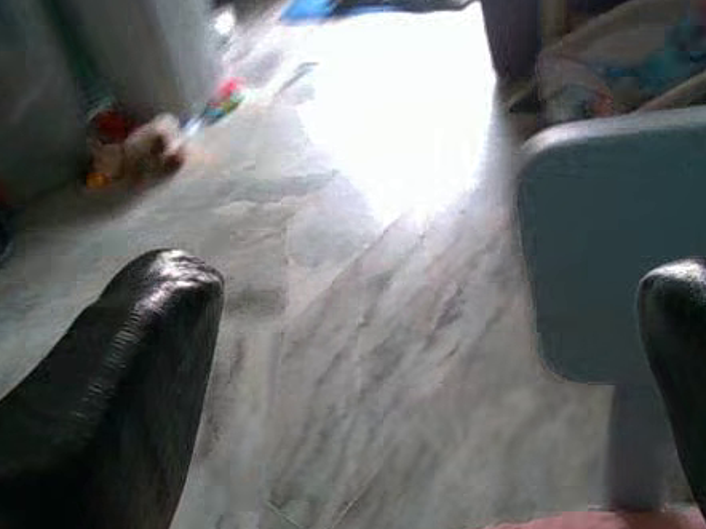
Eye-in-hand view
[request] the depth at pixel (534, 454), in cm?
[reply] Roughly 90.3 cm.
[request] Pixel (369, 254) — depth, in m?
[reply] Roughly 1.283 m.
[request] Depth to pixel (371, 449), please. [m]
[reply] Roughly 0.958 m.
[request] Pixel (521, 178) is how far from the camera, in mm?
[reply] Roughly 376 mm.
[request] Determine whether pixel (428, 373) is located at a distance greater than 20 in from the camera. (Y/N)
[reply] Y.
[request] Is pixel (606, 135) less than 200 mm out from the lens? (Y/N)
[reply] N.
